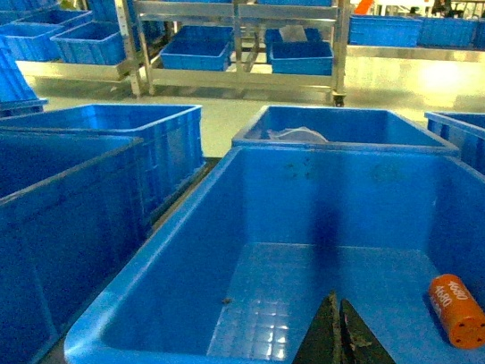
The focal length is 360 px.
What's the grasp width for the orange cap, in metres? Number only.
0.044
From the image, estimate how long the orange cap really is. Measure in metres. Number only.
0.088
